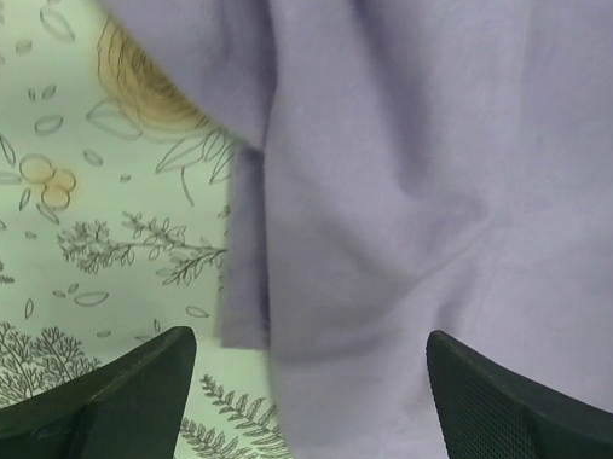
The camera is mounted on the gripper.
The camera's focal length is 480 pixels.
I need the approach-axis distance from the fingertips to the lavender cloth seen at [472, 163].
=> Approx. 28 mm.
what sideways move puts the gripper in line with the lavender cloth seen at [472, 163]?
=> 46 mm to the right.
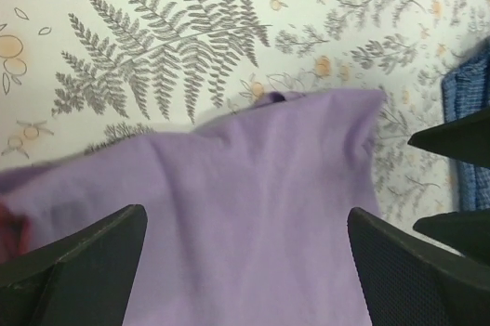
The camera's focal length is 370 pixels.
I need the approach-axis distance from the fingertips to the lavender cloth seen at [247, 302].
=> Approx. 9 mm.
